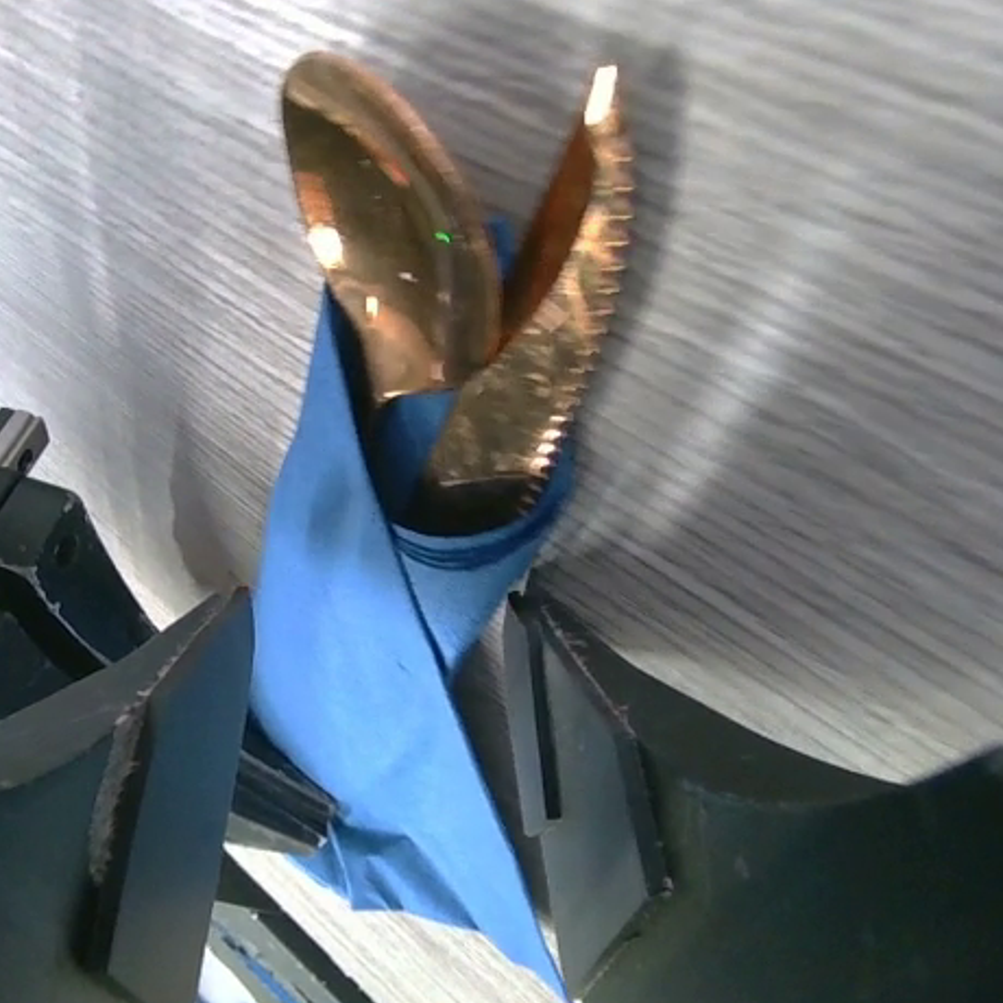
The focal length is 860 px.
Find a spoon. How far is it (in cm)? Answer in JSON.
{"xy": [395, 230], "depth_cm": 11.0}
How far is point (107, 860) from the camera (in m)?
0.075
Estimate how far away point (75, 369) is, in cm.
22.4
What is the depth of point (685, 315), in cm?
10.4
